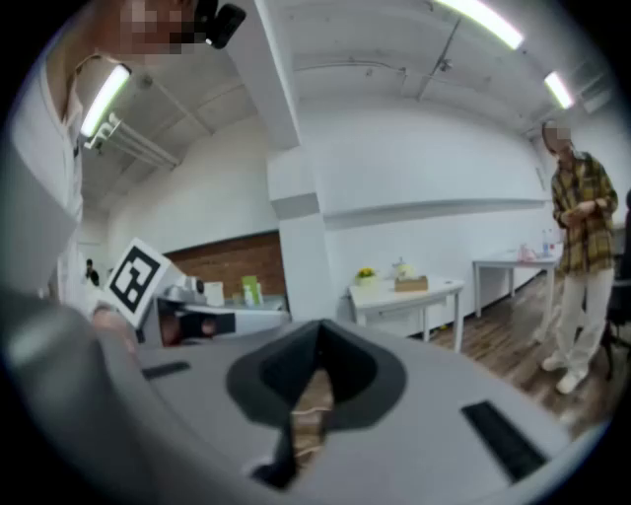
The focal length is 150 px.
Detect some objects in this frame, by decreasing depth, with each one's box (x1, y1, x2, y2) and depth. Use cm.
- white container: [204, 282, 225, 307], 121.4 cm
- green box: [242, 275, 260, 305], 119.4 cm
- white container: [244, 285, 254, 307], 116.7 cm
- brown wooden box: [395, 276, 429, 292], 84.1 cm

